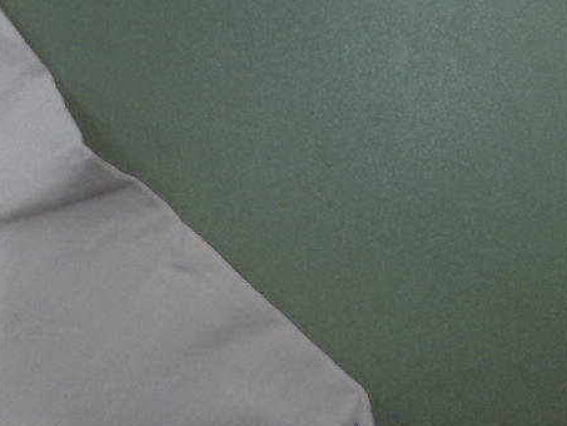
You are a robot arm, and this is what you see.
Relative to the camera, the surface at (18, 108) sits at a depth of 16 cm.
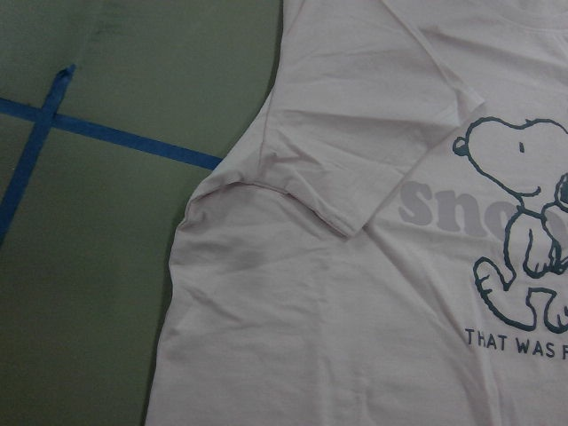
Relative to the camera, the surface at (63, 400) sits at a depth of 23 cm.
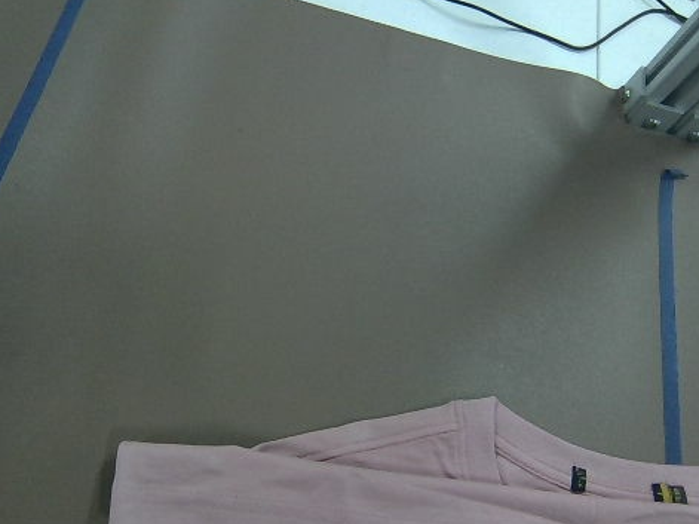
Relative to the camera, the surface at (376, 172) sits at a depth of 42 cm.
